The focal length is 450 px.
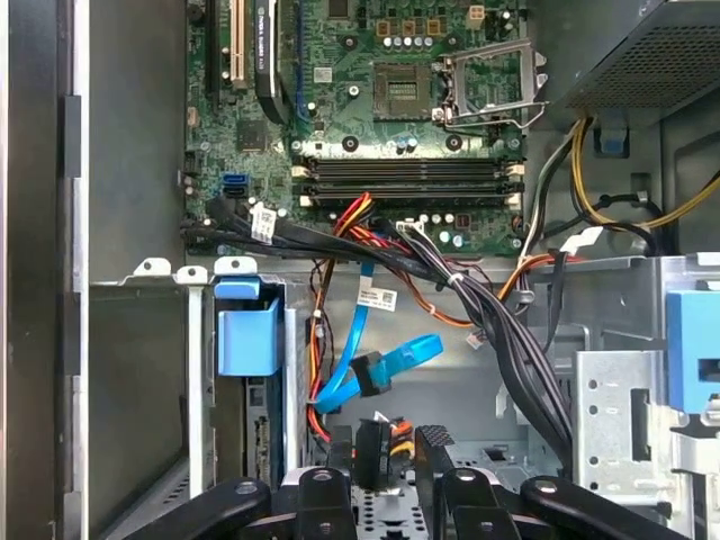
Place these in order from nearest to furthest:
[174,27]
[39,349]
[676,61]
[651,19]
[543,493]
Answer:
[543,493], [39,349], [651,19], [676,61], [174,27]

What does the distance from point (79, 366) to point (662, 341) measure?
229mm

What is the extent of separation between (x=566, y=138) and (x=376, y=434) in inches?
10.23

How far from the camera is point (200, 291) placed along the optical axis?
0.183 m

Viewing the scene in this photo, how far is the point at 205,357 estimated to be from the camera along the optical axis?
186 millimetres

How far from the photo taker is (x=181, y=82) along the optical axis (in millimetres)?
320

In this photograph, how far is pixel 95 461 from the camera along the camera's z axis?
20.7cm

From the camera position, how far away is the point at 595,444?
174 millimetres

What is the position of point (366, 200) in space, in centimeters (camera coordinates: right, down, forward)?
(0.5, -4.3, 26.0)

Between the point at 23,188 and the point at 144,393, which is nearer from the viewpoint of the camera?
the point at 23,188

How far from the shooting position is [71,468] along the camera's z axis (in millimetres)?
168

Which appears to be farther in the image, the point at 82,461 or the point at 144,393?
the point at 144,393

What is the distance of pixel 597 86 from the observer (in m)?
0.260

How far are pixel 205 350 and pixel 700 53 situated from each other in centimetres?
27.9

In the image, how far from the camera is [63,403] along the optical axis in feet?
0.548

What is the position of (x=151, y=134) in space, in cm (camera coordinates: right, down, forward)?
(-12.4, -8.5, 26.7)

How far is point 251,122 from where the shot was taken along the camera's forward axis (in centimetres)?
32.2

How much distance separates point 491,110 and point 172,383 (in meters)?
0.286

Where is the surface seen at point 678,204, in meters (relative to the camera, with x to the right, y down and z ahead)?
(0.230, -0.051, 0.316)

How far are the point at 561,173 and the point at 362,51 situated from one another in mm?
171

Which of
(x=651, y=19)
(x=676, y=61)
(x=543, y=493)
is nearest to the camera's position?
(x=543, y=493)

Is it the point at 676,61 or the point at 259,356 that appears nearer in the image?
the point at 259,356

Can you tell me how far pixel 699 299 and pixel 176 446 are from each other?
0.997ft
